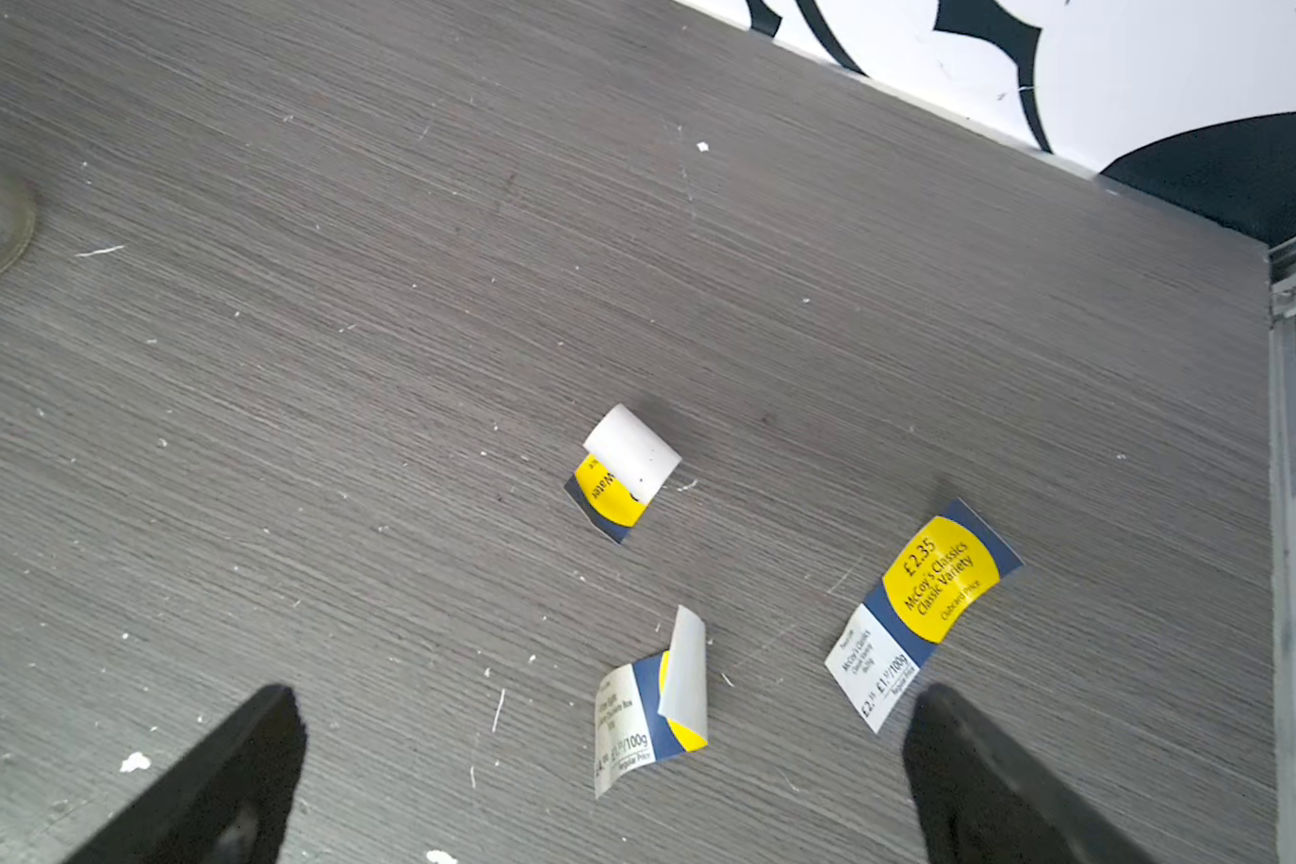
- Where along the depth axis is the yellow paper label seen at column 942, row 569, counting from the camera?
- The depth is 33.1 cm.
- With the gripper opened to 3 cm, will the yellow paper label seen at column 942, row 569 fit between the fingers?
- no
